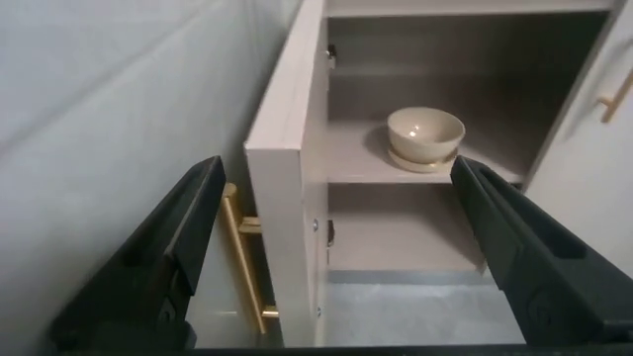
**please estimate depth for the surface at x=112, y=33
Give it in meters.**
0.120 m

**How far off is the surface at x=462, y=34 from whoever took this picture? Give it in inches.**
35.6 in

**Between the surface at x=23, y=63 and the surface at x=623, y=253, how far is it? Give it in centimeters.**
107.2 cm

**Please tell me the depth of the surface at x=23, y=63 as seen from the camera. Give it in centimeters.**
8.7 cm

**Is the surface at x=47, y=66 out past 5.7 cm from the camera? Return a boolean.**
true

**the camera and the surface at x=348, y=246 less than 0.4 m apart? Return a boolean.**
false

